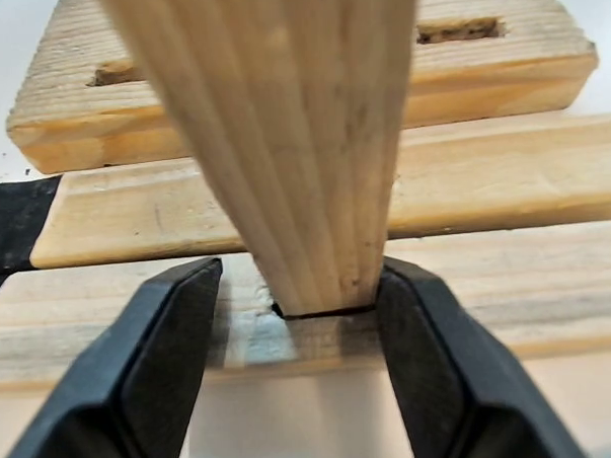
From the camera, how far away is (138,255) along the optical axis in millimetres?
111

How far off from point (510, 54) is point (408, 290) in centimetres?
11.2

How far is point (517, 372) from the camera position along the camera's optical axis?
53 millimetres

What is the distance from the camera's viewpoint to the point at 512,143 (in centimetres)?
11.7

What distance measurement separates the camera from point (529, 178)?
0.360 feet

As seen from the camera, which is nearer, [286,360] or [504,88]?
[286,360]

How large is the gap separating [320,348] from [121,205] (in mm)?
93

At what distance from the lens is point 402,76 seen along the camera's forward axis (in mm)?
43

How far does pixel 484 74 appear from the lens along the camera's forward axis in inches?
4.81

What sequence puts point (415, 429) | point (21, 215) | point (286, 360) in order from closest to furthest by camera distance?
point (415, 429) → point (286, 360) → point (21, 215)

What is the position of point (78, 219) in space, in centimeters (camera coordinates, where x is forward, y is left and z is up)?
(11.7, 8.6, 0.4)

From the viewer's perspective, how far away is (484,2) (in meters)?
0.130

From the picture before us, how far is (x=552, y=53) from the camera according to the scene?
121mm

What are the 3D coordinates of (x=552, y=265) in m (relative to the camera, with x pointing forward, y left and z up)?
(0.095, -0.077, -0.012)

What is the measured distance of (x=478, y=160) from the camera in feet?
0.377

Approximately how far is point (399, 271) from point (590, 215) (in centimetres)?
8.3

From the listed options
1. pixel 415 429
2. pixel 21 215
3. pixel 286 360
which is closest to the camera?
pixel 415 429

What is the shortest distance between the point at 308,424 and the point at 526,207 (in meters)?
0.101

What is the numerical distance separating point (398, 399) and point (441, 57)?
12.4cm

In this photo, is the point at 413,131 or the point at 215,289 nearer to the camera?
the point at 215,289

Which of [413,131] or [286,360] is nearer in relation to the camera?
[286,360]

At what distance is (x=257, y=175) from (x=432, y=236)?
0.076 metres

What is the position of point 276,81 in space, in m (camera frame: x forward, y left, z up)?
(0.042, 0.004, 0.020)
